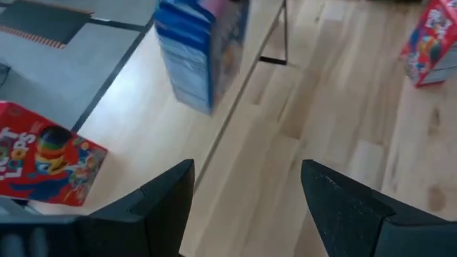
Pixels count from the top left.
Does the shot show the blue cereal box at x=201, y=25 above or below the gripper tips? above
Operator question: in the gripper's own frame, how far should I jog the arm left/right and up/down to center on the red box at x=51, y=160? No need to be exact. 19 cm to the left, 5 cm down
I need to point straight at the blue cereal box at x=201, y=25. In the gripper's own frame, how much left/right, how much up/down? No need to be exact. 3 cm to the left, 7 cm up
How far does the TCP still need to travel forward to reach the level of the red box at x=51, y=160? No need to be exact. approx. 11 cm
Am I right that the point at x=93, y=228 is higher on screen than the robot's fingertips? no
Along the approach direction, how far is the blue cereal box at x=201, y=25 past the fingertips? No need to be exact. approx. 6 cm
